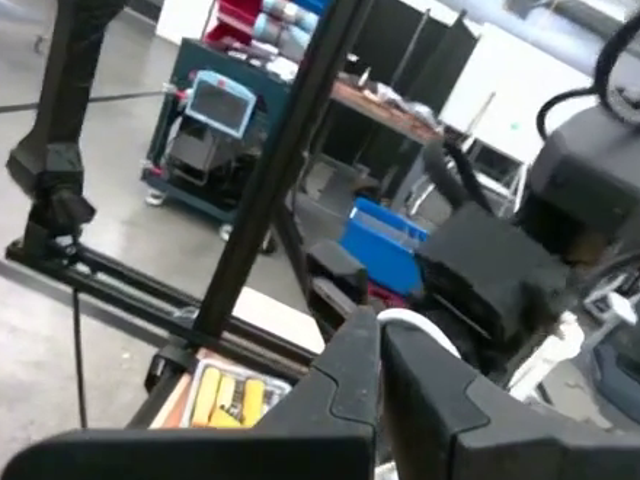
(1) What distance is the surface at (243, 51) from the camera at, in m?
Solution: The depth of the surface at (243, 51) is 2.249 metres.
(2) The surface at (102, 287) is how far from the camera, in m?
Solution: From the lens, the surface at (102, 287) is about 0.628 metres away.
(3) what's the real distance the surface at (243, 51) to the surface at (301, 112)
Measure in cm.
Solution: Going straight from the surface at (243, 51) to the surface at (301, 112) covers 193.2 centimetres.
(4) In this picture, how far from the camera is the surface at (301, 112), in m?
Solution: Measured from the camera, the surface at (301, 112) is 0.503 metres away.
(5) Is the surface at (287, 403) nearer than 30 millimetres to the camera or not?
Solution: No.
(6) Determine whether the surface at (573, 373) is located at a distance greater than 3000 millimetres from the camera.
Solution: No.
